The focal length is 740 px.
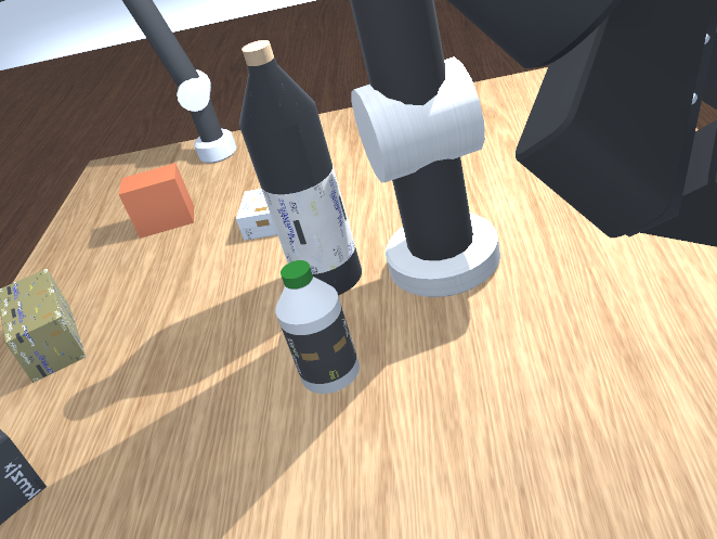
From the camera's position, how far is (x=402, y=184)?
826mm

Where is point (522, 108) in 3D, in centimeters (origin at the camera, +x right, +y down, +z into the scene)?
(27.1, -26.5, 121.0)

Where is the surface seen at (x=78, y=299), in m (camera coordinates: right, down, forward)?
(-0.394, 0.043, 1.049)

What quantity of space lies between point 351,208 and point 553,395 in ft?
1.532

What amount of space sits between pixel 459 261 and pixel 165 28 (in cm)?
65.6

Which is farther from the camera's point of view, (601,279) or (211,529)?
(601,279)

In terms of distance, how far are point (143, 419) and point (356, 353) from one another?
246 millimetres

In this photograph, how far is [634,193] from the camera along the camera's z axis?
0.701 ft

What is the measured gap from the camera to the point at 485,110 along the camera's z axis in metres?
1.237

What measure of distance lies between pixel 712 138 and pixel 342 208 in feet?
2.191

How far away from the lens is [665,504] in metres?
0.597

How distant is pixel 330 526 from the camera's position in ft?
2.150

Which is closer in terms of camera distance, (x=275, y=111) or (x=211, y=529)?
(x=211, y=529)

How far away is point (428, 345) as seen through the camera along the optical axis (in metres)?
0.812

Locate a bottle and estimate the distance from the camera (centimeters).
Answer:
(315, 330), 73.7 centimeters

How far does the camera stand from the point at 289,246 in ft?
2.906

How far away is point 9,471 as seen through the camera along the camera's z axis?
73.8cm
